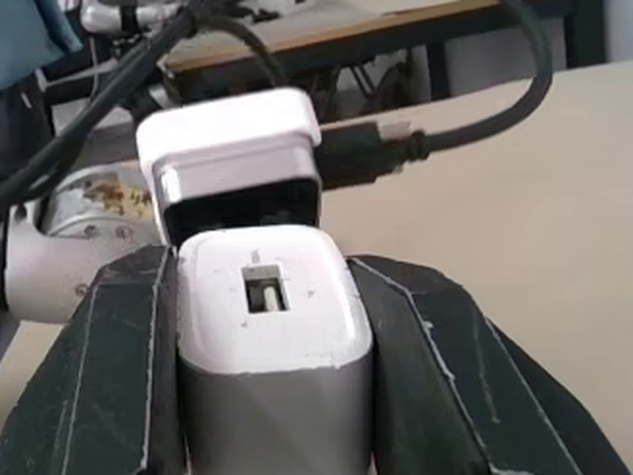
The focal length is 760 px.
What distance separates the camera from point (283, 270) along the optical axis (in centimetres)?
9.3

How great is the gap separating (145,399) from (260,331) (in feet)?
0.076

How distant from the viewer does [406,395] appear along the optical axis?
2.99 inches

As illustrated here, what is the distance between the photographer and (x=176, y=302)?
0.284 feet

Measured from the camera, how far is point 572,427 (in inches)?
2.67

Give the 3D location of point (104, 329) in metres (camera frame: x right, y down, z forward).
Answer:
(-0.020, 0.009, 0.070)

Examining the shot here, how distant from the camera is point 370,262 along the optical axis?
3.60 inches

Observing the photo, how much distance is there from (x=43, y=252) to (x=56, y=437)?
0.786 ft

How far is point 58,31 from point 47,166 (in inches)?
32.14

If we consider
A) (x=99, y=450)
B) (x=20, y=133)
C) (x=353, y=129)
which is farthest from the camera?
(x=20, y=133)

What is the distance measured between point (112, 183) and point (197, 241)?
0.211 m

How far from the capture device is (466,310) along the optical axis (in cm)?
7.6

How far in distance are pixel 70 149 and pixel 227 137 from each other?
0.066 meters

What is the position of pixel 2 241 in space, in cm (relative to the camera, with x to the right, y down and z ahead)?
(-12.1, 0.2, 28.3)

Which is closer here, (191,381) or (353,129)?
(191,381)

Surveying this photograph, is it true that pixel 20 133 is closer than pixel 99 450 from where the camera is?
No

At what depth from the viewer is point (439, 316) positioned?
75 millimetres

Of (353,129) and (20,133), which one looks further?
(20,133)

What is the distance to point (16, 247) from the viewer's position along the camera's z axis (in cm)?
28.3

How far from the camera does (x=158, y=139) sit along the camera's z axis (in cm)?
17.6

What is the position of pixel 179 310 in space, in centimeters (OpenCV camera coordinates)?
(-1.6, 0.8, 8.8)

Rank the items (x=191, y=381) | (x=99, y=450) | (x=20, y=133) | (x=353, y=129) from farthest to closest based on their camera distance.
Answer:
(x=20, y=133) > (x=353, y=129) > (x=191, y=381) > (x=99, y=450)

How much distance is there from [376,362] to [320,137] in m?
0.106
